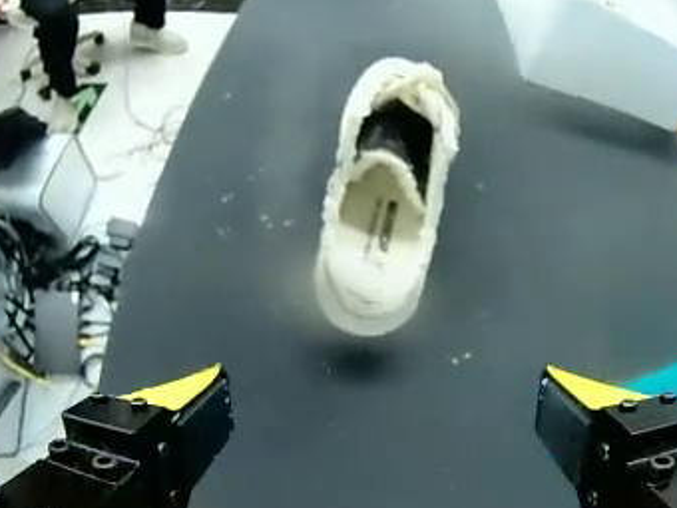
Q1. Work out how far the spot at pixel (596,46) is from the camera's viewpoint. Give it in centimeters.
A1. Roughly 39.9 centimeters.

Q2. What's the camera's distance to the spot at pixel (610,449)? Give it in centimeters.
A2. Roughly 6.4 centimeters.

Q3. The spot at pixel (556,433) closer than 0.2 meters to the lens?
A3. Yes.

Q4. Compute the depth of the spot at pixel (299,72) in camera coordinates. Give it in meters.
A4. Roughly 0.423 meters.

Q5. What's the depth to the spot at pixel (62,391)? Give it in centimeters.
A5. Roughly 81.2 centimeters.

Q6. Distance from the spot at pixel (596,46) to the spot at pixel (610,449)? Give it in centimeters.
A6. Roughly 51.5 centimeters.

